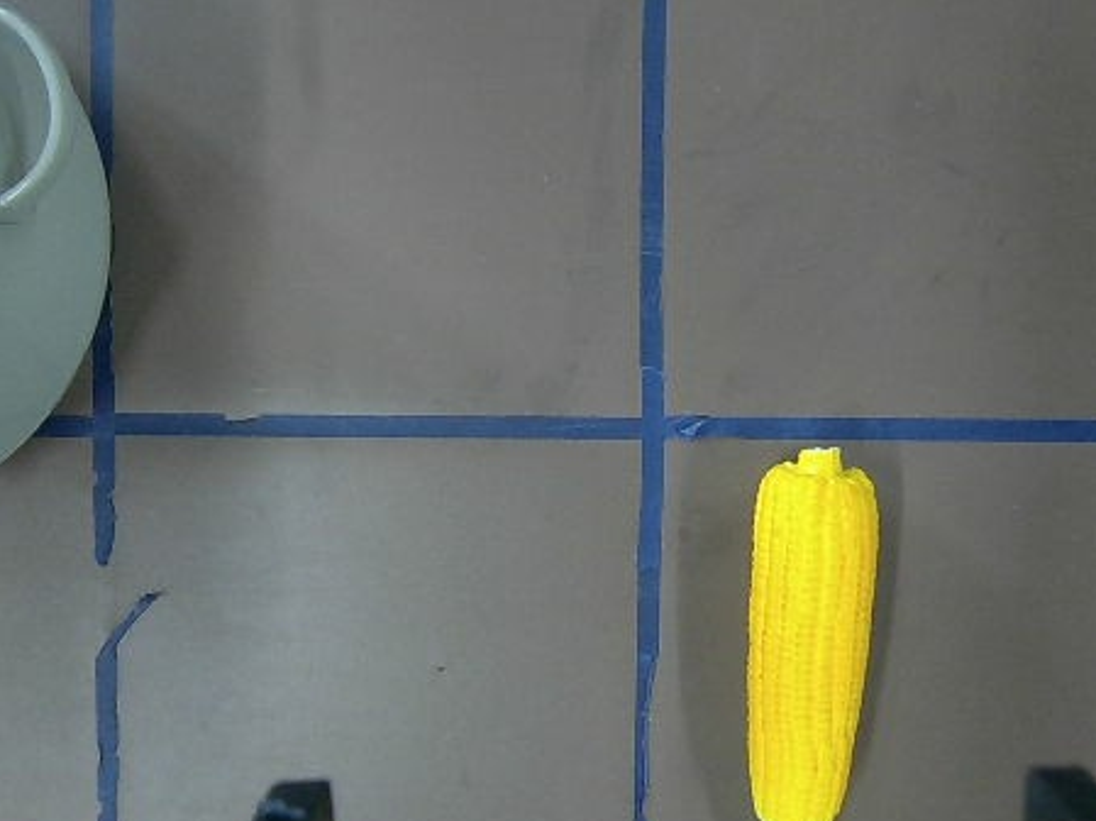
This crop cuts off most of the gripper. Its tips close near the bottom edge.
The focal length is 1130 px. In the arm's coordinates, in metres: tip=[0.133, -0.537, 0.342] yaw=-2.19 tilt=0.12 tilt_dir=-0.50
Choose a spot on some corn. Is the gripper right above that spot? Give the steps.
Corn: pixel (814, 529)
Where the gripper would land: (635, 532)
Gap right in the image ≈ 0.070 m
Gap up in the image ≈ 0.005 m
Image right, in the arm's axes = (cos(yaw), sin(yaw)) = (cos(-2.19), sin(-2.19)) = (-0.580, -0.814)
Image up, in the arm's axes = (-sin(yaw), cos(yaw)) = (0.814, -0.580)
Move = gap right × image right + gap up × image up = 0.070 × (-0.580, -0.814) + 0.005 × (0.814, -0.580) = (-0.037, -0.060) m
Target = tip + move = (0.133, -0.537) + (-0.037, -0.060) = (0.096, -0.597) m
Length of the move = √((-0.037)² + (-0.060)²) = 0.070 m
Lined up (within 0.02 m)? 0.070 ≥ 0.02, so no
